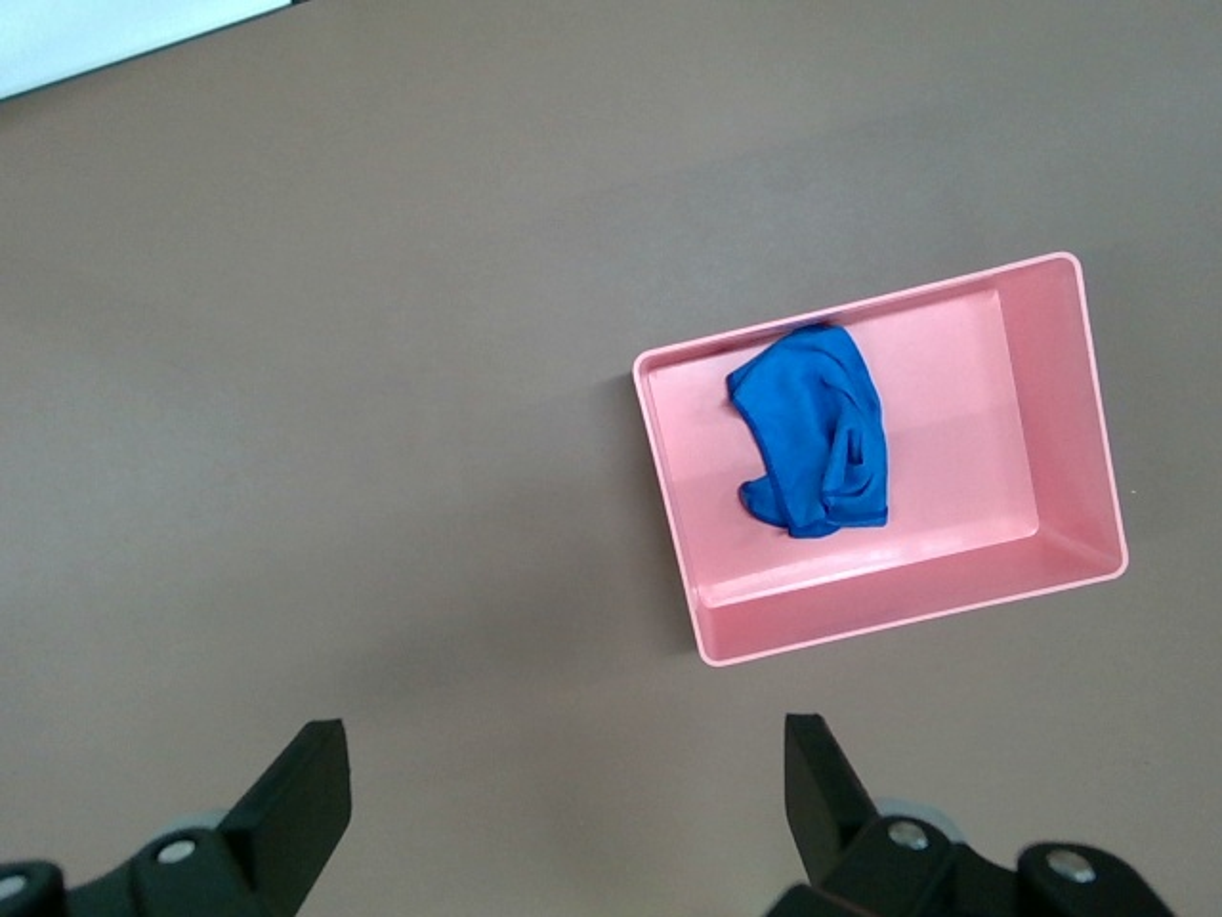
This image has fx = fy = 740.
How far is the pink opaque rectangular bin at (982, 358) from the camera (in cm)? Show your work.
Physical size ≈ 33.5 cm
Opposite edges: (669, 515), (1102, 411)
Size in pixels = √((1102 - 669)² + (515 - 411)²) = 445 px
Depth = focal length × physical size / size in pixels = 740 × 33.5 / 445 = 55.7 cm
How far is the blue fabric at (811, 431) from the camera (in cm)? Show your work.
Physical size ≈ 10.3 cm
Opposite edges: (754, 437), (882, 424)
Size in pixels = √((882 - 754)² + (437 - 424)²) = 129 px
Depth = focal length × physical size / size in pixels = 740 × 10.3 / 129 = 59.1 cm
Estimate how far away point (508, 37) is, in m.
0.596
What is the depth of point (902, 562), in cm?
64.2
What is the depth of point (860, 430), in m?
0.582
